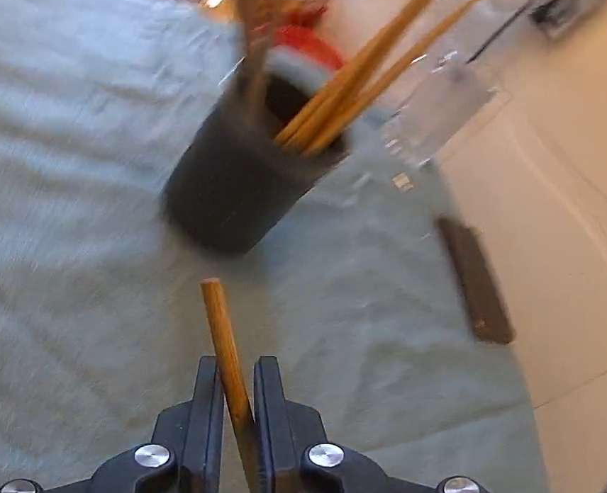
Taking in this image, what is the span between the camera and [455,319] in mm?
418

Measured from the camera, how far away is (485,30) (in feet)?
2.323

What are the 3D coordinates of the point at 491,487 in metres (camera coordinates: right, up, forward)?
(0.171, -0.204, 0.311)

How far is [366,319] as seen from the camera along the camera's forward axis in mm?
332

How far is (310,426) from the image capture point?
9.2 cm

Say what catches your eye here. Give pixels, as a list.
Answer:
- chopstick (225, 344)

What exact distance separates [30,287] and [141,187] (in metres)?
0.108

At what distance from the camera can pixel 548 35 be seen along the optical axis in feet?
1.945

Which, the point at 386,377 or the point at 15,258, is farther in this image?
the point at 386,377

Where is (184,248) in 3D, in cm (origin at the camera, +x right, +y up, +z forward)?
(-7.4, -0.1, 26.5)

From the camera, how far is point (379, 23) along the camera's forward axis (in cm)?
99.2

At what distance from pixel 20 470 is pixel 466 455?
0.322 meters

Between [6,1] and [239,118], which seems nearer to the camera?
[239,118]

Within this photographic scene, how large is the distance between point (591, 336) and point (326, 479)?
1.858ft

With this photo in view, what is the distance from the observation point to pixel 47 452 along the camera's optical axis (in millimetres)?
150

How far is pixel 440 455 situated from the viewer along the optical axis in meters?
0.297

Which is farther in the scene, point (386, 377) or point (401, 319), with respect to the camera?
point (401, 319)

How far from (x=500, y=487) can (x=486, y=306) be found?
0.663ft
